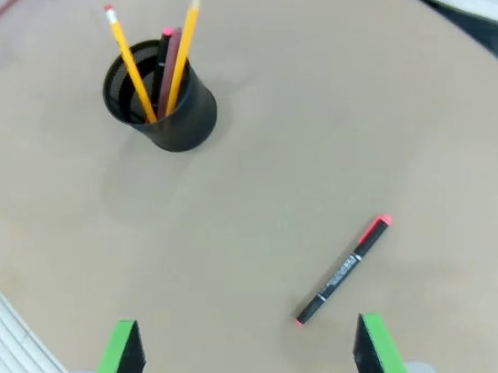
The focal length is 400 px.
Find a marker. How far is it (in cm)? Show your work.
Location: (381, 222)
Edges: (299, 325), (387, 215)
Apparent size = √((387 - 299)² + (325 - 215)²) = 141 px
Actual size ≈ 13.7 cm
Distance from the camera = focal length · actual size / apparent size = 400 · 13.7 / 141 = 38.9 cm
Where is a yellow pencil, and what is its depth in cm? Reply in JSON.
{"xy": [117, 30], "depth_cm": 31.7}
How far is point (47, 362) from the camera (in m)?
0.582
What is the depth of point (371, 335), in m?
0.120
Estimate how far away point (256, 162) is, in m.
0.411
